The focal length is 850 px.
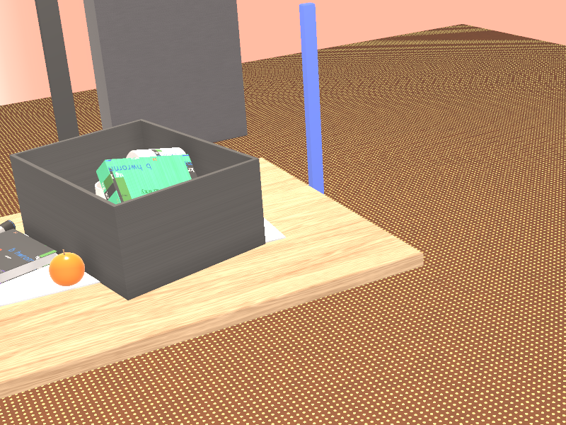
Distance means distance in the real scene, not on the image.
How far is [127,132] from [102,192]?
0.20 metres

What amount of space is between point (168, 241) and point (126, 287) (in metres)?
0.11

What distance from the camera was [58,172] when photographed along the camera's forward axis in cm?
172.2

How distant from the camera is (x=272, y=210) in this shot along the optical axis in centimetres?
175.3

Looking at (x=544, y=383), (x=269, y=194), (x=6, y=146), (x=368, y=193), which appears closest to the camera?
(x=269, y=194)

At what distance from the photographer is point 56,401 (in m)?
2.57

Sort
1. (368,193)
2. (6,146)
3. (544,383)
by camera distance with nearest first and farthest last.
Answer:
(544,383)
(368,193)
(6,146)

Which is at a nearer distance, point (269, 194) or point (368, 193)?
point (269, 194)

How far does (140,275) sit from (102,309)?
85mm

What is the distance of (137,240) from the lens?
4.634 ft

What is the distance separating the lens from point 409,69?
612.3cm

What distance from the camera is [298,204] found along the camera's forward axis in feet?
5.83

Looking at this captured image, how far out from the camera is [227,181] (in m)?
1.51

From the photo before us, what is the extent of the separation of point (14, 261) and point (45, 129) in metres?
3.89

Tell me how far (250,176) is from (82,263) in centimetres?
33.2

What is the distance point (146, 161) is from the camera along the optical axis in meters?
1.55

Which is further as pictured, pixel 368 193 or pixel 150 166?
pixel 368 193

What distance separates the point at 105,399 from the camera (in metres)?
2.57

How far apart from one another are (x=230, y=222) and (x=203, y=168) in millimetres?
190

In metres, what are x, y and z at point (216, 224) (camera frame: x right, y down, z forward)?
(-0.118, 0.022, 1.516)

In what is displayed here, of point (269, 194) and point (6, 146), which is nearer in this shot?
point (269, 194)

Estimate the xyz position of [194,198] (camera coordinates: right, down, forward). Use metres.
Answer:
(-0.153, -0.024, 1.467)

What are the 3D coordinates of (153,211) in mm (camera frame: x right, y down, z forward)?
(-216, -2, 1418)
